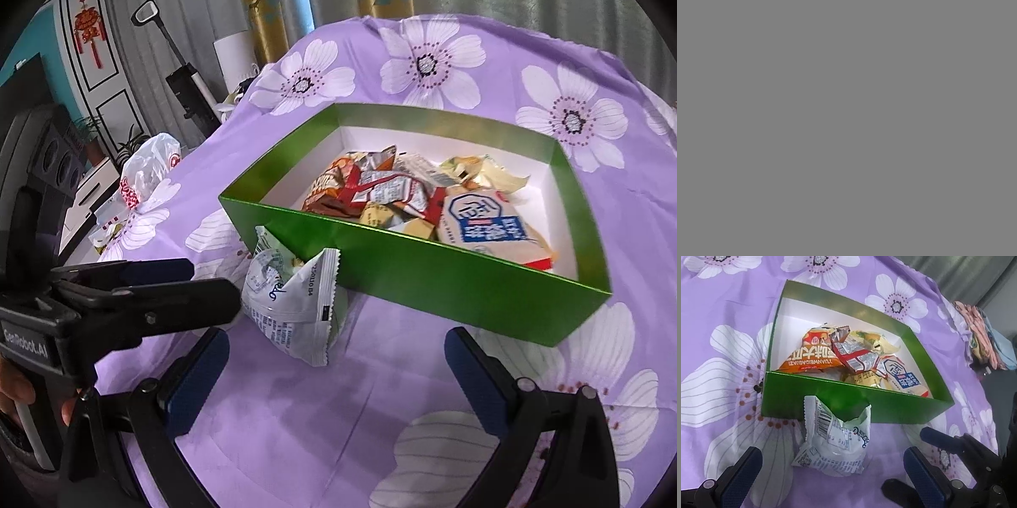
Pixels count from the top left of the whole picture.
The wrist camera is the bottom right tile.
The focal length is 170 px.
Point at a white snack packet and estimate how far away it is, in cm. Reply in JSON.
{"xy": [833, 440], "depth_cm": 13.0}
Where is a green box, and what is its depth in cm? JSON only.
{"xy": [857, 400], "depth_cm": 15.7}
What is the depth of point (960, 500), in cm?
4.9
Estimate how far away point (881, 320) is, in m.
0.300
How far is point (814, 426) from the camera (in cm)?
14.3
